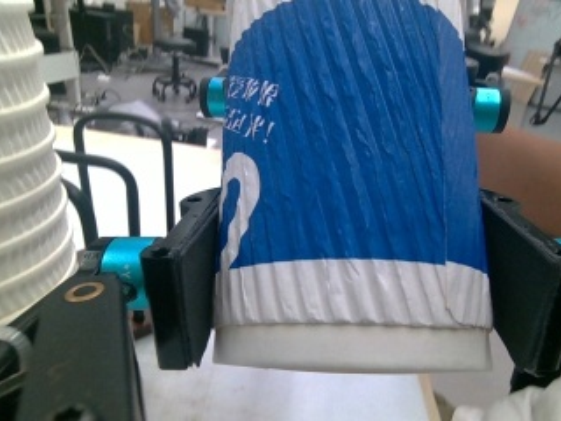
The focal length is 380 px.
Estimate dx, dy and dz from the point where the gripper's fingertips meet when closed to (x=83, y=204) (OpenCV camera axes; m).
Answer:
(-0.110, -0.010, 0.073)

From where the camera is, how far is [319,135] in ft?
0.262

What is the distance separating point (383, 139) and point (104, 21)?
4.024 m

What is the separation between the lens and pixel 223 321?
8.3 centimetres

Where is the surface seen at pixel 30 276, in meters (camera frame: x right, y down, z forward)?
(-0.092, 0.024, 0.147)

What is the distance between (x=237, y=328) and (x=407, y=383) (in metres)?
0.227

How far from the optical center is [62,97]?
257.4cm

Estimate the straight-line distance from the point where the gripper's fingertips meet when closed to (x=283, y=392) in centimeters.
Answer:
17.3

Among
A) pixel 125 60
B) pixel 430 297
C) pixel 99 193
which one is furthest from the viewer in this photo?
pixel 125 60

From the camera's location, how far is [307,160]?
3.14 inches

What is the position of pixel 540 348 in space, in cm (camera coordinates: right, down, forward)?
(5.4, 2.8, 7.4)

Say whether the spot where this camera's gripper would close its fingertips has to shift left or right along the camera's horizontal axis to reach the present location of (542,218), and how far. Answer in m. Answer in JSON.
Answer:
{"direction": "right", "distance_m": 0.185}

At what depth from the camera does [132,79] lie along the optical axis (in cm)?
335.8

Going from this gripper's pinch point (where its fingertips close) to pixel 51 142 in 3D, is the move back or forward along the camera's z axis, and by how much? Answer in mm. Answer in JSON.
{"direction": "forward", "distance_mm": 36}

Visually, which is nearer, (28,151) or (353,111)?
(353,111)

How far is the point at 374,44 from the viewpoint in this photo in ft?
0.268

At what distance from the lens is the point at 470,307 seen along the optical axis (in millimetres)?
74

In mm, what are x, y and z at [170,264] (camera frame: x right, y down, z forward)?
(-21, 10, 75)

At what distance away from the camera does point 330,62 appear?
0.082 meters

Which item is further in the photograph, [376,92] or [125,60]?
[125,60]

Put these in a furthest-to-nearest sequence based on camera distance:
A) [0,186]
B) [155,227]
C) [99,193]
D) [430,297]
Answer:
1. [99,193]
2. [155,227]
3. [0,186]
4. [430,297]

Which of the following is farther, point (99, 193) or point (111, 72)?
point (111, 72)

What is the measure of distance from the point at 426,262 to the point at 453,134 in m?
0.030

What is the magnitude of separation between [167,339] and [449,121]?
0.076 metres

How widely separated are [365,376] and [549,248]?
218mm

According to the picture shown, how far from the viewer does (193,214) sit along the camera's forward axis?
9.2 centimetres
